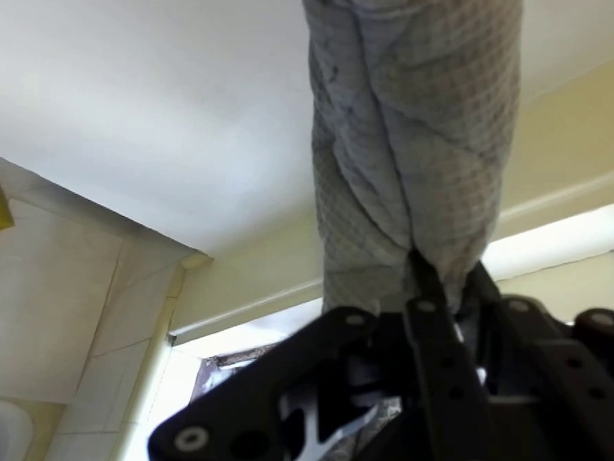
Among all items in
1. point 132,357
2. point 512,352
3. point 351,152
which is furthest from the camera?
point 132,357

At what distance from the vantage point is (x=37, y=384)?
769mm

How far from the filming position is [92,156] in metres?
0.48

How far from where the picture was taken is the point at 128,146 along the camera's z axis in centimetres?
44.9

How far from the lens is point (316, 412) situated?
0.11 metres

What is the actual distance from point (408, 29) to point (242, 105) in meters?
0.27

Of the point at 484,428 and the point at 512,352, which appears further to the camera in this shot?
the point at 512,352

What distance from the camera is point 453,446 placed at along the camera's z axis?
0.234 ft

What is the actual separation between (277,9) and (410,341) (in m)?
0.25

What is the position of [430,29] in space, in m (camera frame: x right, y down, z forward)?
(0.030, -0.049, 0.120)

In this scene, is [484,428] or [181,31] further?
[181,31]

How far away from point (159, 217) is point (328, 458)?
0.48 meters

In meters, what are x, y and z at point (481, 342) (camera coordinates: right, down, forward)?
(0.047, 0.031, 0.133)

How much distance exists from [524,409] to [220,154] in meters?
0.37

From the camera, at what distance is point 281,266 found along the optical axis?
0.48m

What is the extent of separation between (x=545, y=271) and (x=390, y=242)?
0.623 ft

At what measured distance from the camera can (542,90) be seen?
0.30m

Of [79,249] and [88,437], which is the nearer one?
[88,437]

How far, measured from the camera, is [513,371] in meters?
0.11

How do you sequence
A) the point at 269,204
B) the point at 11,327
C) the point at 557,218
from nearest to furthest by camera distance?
the point at 557,218, the point at 269,204, the point at 11,327

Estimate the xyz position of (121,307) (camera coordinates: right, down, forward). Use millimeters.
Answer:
(-284, 119, 802)

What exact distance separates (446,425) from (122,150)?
435mm

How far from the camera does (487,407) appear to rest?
0.08 metres
